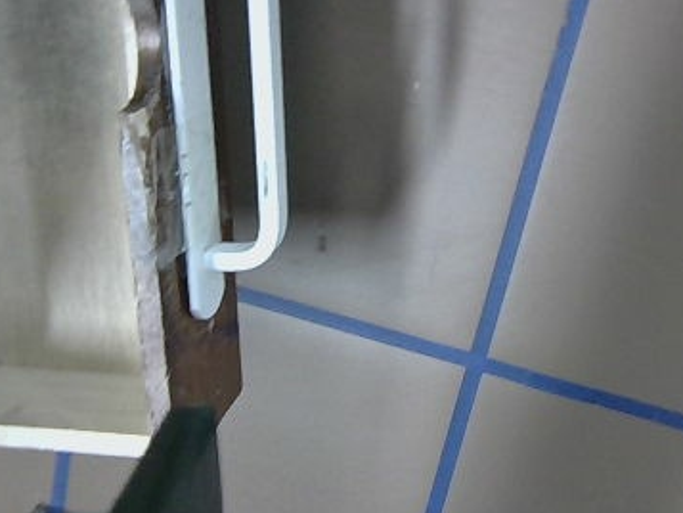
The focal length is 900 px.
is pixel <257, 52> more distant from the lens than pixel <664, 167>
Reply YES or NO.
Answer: NO
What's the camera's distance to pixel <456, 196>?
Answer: Approximately 0.472 metres
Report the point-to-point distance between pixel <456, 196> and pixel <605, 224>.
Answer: Approximately 0.079 metres
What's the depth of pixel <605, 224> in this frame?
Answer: Approximately 0.455 metres
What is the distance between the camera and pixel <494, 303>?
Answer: Approximately 0.487 metres
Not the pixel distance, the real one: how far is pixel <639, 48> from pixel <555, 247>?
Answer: Approximately 0.112 metres
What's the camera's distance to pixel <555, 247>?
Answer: Approximately 0.467 metres
